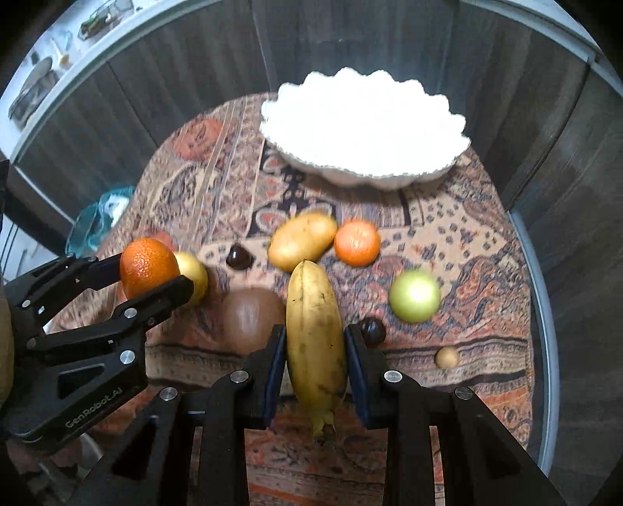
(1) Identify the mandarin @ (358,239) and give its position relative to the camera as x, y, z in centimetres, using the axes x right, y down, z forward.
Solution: (4.1, -2.7, 23.0)
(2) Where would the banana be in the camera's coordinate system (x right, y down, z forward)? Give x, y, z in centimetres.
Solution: (0.1, 3.8, 10.1)
